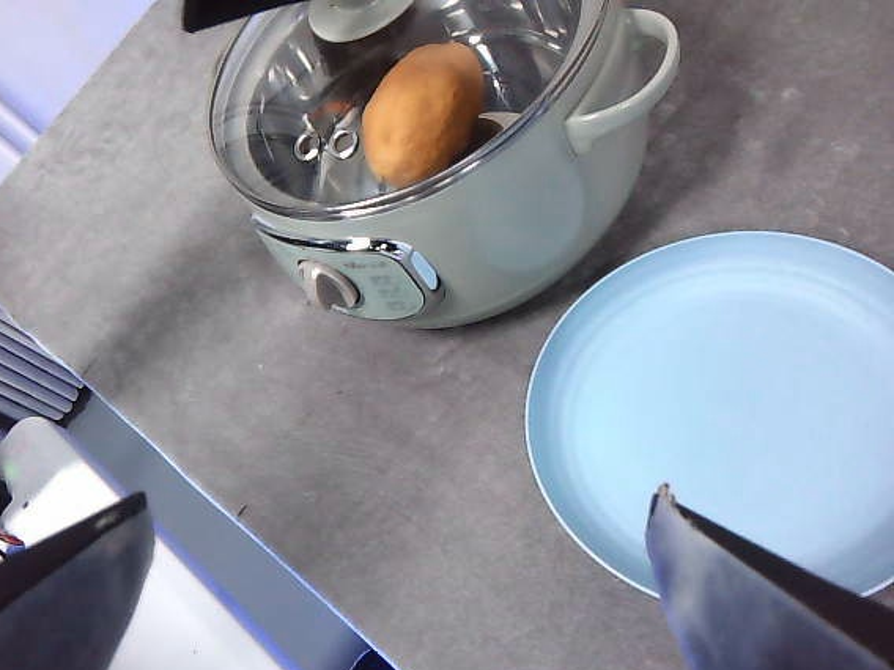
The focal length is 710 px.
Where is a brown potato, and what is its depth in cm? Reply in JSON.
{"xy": [419, 117], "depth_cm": 41.3}
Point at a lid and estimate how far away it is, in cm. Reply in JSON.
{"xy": [290, 90], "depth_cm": 46.2}
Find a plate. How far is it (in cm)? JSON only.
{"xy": [724, 368], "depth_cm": 37.5}
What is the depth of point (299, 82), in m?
0.466
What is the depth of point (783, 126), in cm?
42.6
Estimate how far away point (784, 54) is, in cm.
44.7
